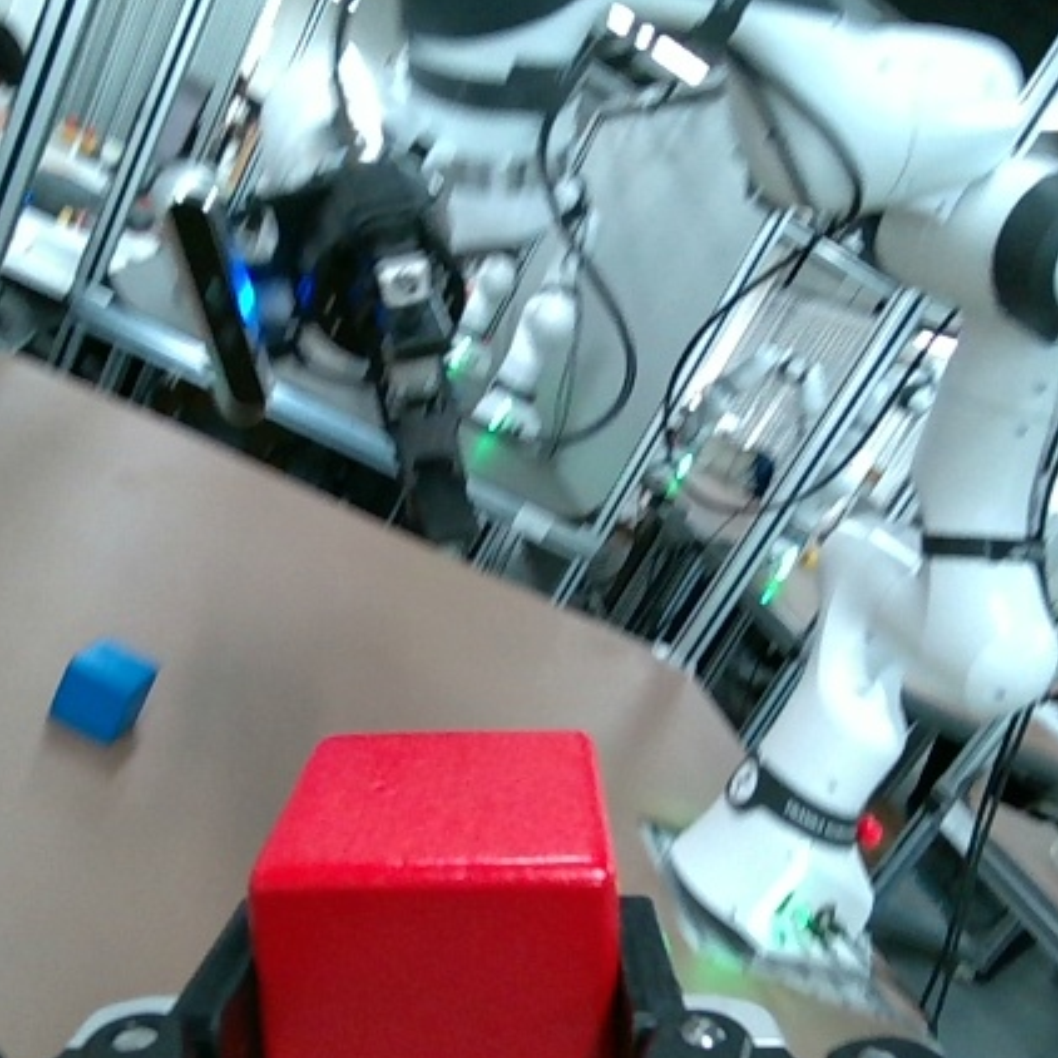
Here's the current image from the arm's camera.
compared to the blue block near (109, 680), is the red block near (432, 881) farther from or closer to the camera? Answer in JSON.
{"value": "closer"}

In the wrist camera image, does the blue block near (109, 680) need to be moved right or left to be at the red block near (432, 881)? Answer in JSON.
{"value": "right"}

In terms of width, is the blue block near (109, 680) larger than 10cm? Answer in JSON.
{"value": false}

